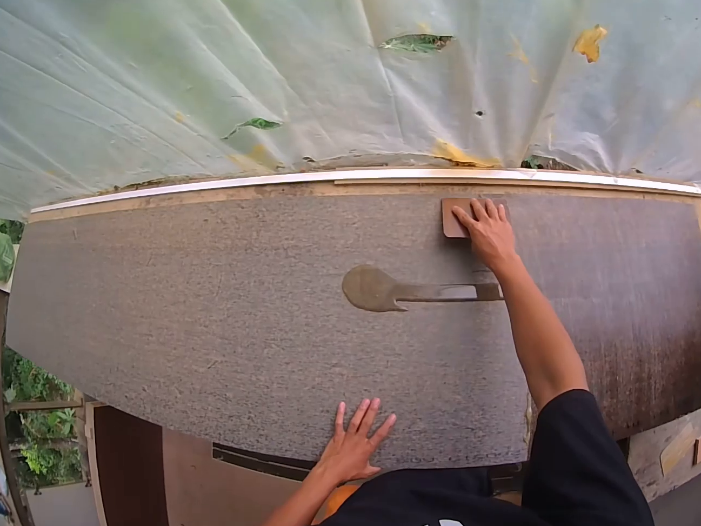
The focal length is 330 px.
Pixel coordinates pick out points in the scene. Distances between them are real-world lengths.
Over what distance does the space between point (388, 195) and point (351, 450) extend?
0.502 metres

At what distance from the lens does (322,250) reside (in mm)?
666

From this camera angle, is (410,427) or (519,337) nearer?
(519,337)

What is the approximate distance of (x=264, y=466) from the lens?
124.4cm

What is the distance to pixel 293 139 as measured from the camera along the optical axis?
602mm

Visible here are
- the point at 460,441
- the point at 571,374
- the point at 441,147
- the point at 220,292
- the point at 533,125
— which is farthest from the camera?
the point at 220,292

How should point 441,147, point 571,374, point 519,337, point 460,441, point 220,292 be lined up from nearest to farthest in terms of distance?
point 571,374, point 519,337, point 460,441, point 441,147, point 220,292

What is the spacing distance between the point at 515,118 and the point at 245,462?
1.623m

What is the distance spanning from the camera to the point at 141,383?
2.114ft

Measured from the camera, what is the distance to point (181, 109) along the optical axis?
451mm

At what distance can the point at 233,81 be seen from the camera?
15.62 inches

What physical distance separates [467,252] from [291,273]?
1.148ft

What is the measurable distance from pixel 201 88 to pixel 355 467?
0.657 metres

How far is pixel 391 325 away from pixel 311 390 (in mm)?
196

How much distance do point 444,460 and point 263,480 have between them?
1168 mm

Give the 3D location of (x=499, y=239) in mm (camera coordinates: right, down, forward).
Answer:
(248, -38, 516)

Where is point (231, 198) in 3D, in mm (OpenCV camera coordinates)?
(-279, -146, 731)

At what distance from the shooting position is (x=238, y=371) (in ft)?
2.050

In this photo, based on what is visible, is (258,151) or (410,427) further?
(258,151)

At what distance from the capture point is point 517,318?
16.56 inches

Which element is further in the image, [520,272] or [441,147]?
[441,147]

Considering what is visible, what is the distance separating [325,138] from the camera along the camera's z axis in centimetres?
59.5

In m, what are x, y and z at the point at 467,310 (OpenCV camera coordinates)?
(0.215, 0.089, 0.585)
